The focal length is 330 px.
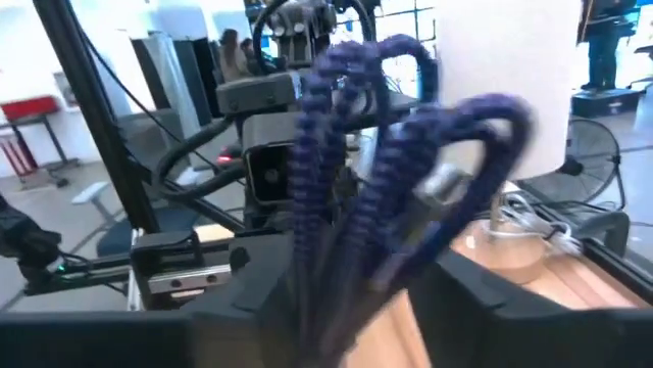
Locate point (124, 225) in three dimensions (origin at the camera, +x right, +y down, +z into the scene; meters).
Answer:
(-1.101, 0.216, 1.821)

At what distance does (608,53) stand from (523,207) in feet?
15.51

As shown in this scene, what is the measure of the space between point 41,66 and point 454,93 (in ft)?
20.27

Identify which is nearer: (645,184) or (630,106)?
(645,184)

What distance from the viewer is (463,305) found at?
7.3 centimetres

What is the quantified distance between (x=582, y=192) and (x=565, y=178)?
17.8 centimetres

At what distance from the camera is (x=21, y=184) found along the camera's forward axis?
4.55m

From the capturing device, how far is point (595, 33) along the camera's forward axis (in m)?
3.79

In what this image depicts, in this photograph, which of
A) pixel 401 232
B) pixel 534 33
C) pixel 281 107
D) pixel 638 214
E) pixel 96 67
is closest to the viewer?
pixel 401 232

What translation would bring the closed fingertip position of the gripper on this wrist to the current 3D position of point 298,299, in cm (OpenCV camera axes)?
(-1.7, 0.8, -3.1)

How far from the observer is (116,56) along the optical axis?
13.322ft

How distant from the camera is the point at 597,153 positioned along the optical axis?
234.9cm

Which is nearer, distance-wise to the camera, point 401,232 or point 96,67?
point 401,232

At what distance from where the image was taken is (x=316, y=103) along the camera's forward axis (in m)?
0.07

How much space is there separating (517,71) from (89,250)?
10.091 ft

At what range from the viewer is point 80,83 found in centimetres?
50.1

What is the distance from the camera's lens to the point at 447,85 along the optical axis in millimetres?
437

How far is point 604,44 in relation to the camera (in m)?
3.83

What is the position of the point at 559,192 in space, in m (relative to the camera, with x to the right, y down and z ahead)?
(1.547, 0.042, 2.155)

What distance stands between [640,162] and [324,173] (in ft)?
11.76

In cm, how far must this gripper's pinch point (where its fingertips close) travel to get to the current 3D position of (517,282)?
47.5

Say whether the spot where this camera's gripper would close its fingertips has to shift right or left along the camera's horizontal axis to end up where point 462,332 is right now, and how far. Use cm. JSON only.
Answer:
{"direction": "right", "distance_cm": 2.0}

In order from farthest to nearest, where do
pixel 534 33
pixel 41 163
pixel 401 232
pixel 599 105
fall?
1. pixel 41 163
2. pixel 599 105
3. pixel 534 33
4. pixel 401 232

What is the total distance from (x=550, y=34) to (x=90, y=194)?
2137 millimetres

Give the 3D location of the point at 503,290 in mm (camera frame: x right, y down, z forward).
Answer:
(36, 21, 66)

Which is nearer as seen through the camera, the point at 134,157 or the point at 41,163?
the point at 134,157

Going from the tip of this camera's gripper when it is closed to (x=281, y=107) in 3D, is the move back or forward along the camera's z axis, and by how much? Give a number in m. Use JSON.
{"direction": "forward", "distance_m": 0.130}
